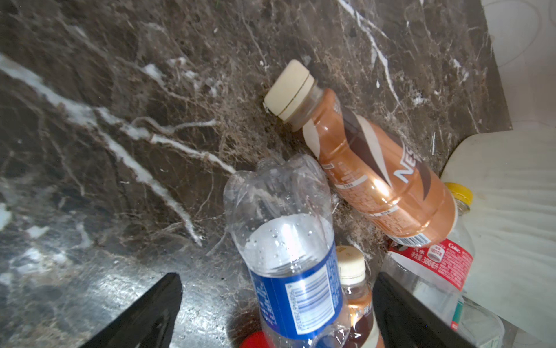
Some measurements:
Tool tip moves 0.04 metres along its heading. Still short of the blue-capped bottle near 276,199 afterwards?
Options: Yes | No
No

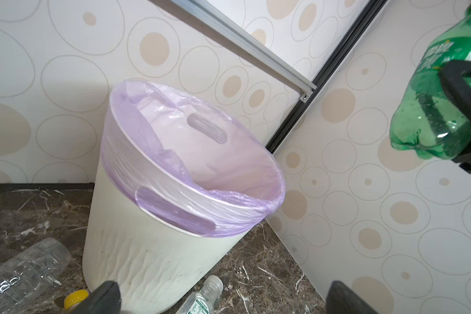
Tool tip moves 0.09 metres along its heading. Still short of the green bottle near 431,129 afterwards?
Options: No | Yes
Yes

